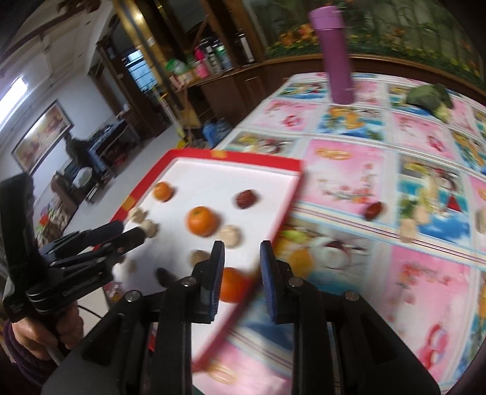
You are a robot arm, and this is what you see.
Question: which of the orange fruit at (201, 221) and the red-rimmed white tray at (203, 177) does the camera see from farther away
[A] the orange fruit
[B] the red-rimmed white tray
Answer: B

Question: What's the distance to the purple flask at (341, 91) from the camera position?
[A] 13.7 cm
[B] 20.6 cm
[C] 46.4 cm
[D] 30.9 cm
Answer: D

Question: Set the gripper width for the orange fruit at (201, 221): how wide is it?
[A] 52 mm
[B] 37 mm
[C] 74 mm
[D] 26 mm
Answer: B

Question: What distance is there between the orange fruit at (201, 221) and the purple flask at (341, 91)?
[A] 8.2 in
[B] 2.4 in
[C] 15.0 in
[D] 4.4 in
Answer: C

